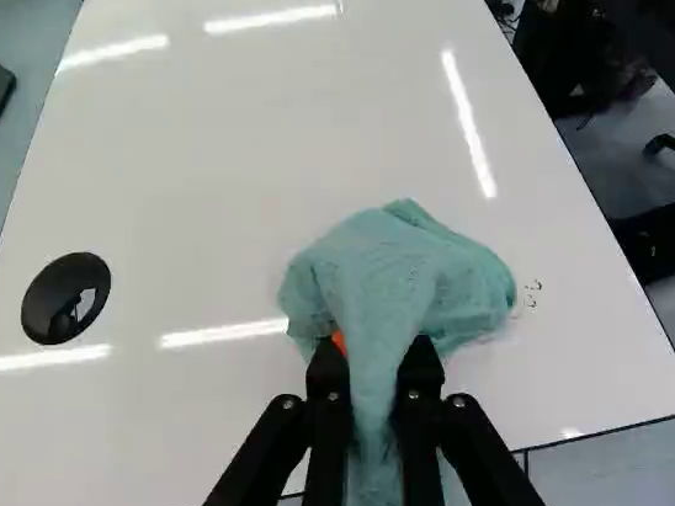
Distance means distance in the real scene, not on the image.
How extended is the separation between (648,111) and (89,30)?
1917 mm

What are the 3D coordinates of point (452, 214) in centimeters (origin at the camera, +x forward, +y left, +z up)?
(27.0, -10.9, 3.6)

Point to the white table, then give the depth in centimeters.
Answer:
(201, 452), 21.6 centimeters

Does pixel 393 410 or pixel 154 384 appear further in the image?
pixel 154 384

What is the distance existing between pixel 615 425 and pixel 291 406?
0.231 meters

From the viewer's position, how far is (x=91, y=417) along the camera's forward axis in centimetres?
23.9

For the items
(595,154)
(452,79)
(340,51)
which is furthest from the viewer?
(595,154)

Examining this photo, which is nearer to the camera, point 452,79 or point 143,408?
point 143,408

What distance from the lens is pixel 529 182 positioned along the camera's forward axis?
27.3 cm

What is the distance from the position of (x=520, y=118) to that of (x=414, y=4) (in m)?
0.239

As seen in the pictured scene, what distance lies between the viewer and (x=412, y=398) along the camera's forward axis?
11.7 centimetres

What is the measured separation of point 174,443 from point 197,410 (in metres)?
0.027

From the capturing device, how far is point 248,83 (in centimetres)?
38.2

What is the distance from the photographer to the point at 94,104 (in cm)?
39.8

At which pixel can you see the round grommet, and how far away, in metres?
(52, 293), 0.290 metres

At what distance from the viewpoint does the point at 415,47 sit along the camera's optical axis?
375 mm

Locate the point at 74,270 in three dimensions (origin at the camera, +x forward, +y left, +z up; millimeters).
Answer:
(301, 245, -17)

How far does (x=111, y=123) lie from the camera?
0.380 metres

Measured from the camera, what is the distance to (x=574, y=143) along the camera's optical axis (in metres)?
1.189

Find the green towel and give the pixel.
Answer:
(397,272)
